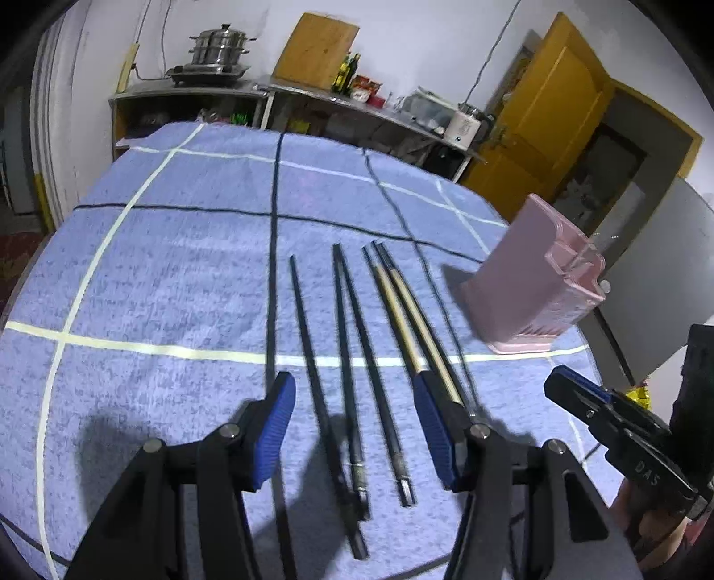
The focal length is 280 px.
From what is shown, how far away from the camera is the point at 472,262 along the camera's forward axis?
357 millimetres

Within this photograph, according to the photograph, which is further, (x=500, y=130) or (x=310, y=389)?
(x=500, y=130)

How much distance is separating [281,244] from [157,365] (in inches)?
5.91

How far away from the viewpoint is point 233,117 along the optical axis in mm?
862

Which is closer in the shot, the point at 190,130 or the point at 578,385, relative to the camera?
the point at 578,385

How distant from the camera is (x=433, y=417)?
88mm

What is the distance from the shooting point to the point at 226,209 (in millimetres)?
243

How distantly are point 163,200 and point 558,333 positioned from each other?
0.482 m

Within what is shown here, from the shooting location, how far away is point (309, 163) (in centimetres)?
37.7

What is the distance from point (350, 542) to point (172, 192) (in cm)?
34.4

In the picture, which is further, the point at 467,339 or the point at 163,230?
the point at 467,339

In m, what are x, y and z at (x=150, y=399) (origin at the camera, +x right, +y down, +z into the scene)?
(-0.118, 0.054, 0.121)

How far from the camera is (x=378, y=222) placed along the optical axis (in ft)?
1.052

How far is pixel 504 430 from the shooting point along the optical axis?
0.194 m

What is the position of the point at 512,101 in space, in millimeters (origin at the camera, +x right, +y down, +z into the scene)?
(856, -1104, 982)

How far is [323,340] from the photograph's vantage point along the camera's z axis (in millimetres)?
194

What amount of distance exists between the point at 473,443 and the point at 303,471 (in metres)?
0.103

